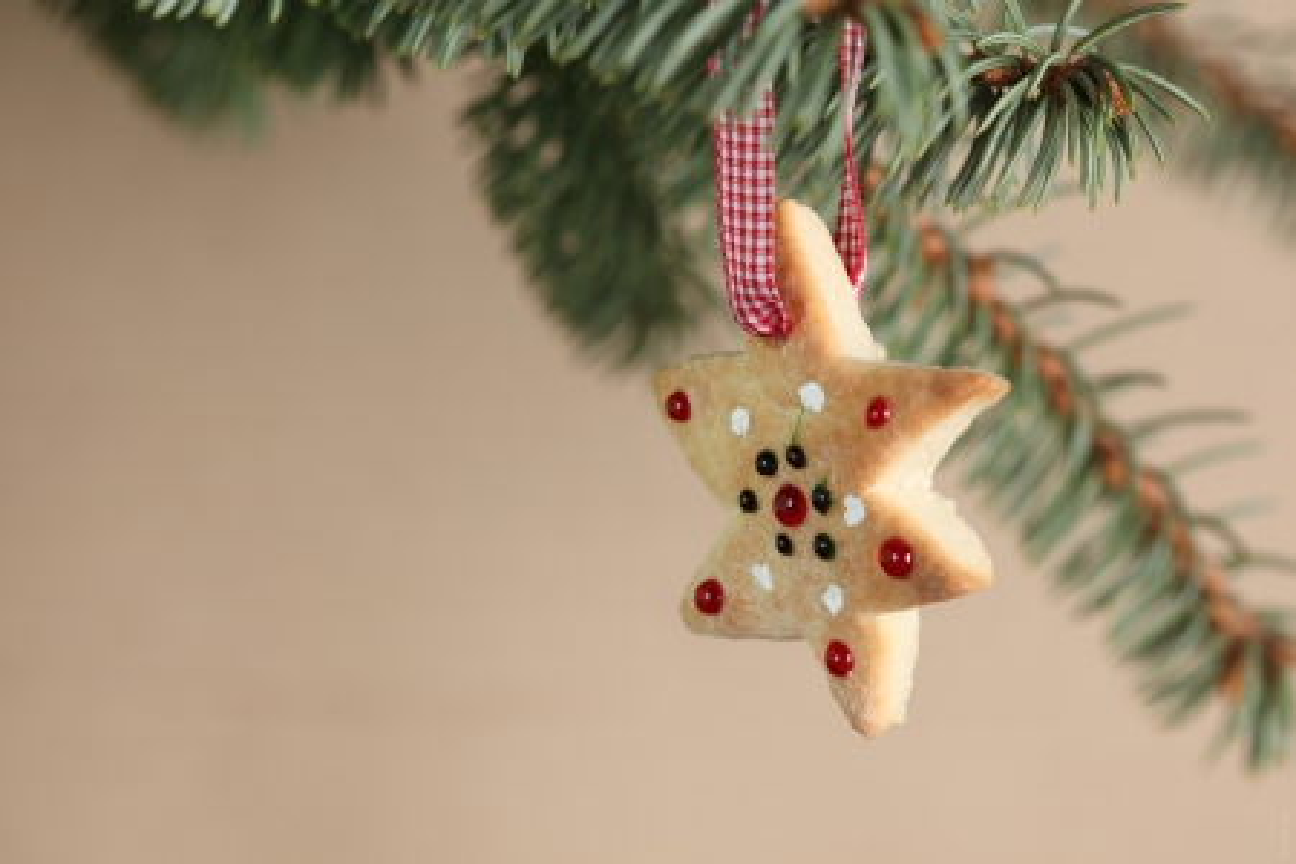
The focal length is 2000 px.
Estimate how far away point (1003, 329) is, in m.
0.316
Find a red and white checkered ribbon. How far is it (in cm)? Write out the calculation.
Location: (758, 197)
Opposite edges: (753, 335), (848, 21)
Apparent size = √((848 − 753)² + (335 − 21)²) = 328 px
Physical size ≈ 4.4 cm
Distance from the camera = focal length × physical size ÷ apparent size = 2000 × 4.4 ÷ 328 = 26.8 cm
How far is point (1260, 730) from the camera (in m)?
0.309
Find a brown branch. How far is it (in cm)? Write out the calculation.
Location: (1113, 462)
Opposite edges: (876, 168), (1280, 669)
Apparent size = √((1280 − 876)² + (669 − 168)²) = 644 px
Physical size ≈ 10.1 cm
Distance from the camera = focal length × physical size ÷ apparent size = 2000 × 10.1 ÷ 644 = 31.4 cm
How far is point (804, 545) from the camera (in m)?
0.284
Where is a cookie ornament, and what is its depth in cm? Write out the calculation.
Location: (822, 450)
Opposite edges: (770, 99), (874, 732)
Apparent size = √((874 − 770)² + (732 − 99)²) = 641 px
Physical size ≈ 9.0 cm
Distance from the camera = focal length × physical size ÷ apparent size = 2000 × 9.0 ÷ 641 = 28.1 cm
